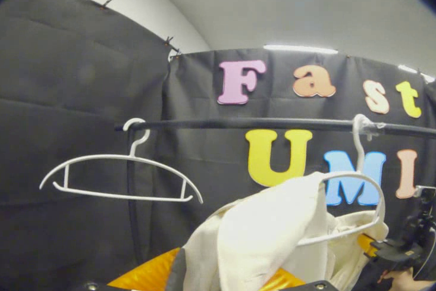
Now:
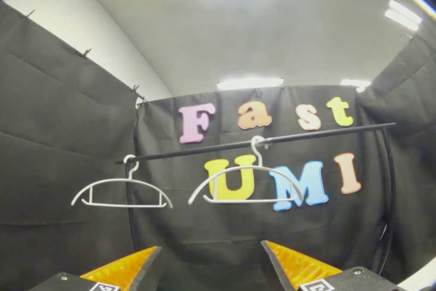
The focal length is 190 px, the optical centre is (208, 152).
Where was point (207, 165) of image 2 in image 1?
[249, 134]
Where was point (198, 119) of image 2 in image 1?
[244, 78]
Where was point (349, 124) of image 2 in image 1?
[417, 117]
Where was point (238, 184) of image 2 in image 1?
[285, 165]
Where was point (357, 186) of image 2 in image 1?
[411, 192]
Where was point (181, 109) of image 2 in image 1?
[222, 64]
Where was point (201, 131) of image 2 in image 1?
[246, 92]
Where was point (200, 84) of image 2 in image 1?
[246, 43]
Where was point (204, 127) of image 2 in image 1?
[251, 87]
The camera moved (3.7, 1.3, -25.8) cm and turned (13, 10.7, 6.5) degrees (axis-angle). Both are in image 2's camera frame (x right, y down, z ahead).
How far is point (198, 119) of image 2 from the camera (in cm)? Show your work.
Same point in image 1: (244, 78)
Lens distortion: too large to triangulate
Depth ≈ 141.0 cm
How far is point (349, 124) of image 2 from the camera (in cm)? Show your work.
Same point in image 1: (417, 117)
Lens distortion: too large to triangulate
Depth ≈ 104.6 cm
